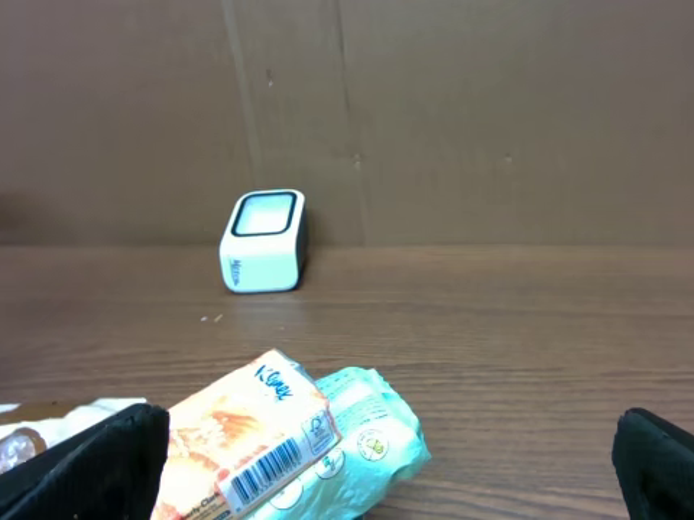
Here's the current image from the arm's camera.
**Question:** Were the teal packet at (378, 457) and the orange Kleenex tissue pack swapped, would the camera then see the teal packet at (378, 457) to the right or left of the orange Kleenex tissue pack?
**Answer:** left

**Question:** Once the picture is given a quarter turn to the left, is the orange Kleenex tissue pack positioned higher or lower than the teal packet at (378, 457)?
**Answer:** lower

